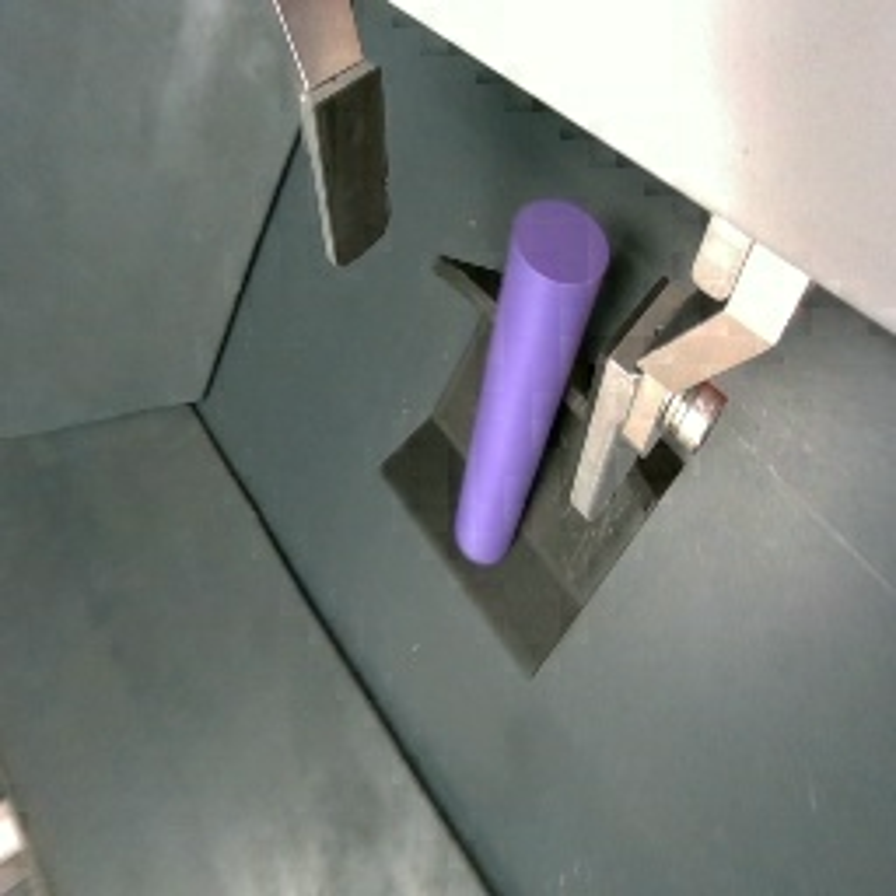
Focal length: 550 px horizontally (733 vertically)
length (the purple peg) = 14.9cm
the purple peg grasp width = 3.1cm
